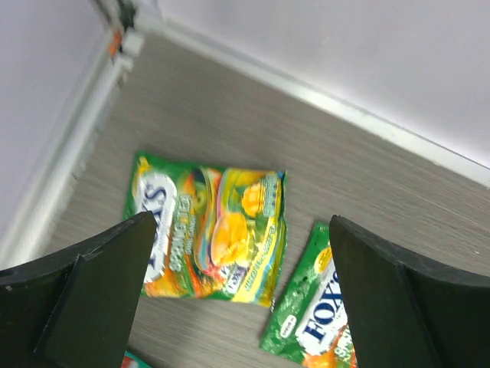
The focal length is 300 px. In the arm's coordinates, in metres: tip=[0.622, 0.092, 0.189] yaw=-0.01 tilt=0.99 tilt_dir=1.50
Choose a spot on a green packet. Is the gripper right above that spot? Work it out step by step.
Green packet: pixel (220, 241)
Going straight down, the gripper lands at: (228, 218)
Gap right in the picture ≈ -0.008 m
Gap up in the picture ≈ -0.022 m
Picture right, in the arm's axes = (cos(yaw), sin(yaw)) = (cos(-0.01), sin(-0.01)) = (1.000, -0.010)
Picture up, in the arm's axes = (-sin(yaw), cos(yaw)) = (0.010, 1.000)
Move = gap right × picture right + gap up × picture up = -0.008 × (1.000, -0.010) + (-0.022) × (0.010, 1.000) = (-0.008, -0.022) m
Target = tip + move = (0.622, 0.092) + (-0.008, -0.022) = (0.614, 0.070) m
Distance to move = √((-0.008)² + (-0.022)²) = 0.023 m
Lined up (within 0.02 m)? 0.023 ≥ 0.02, so no
